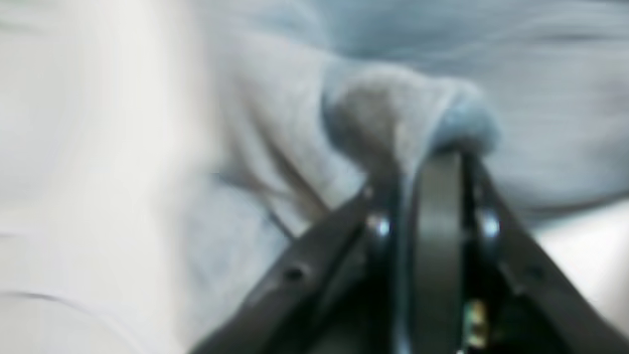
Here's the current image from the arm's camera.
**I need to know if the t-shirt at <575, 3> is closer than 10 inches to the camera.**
Yes.

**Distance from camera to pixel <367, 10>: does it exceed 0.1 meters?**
Yes.

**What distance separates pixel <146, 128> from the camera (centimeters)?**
Estimated at 33.5 centimeters.

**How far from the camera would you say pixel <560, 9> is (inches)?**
Approximately 8.6 inches.

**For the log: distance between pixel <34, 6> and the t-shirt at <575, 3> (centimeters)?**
Roughly 35.6 centimeters.

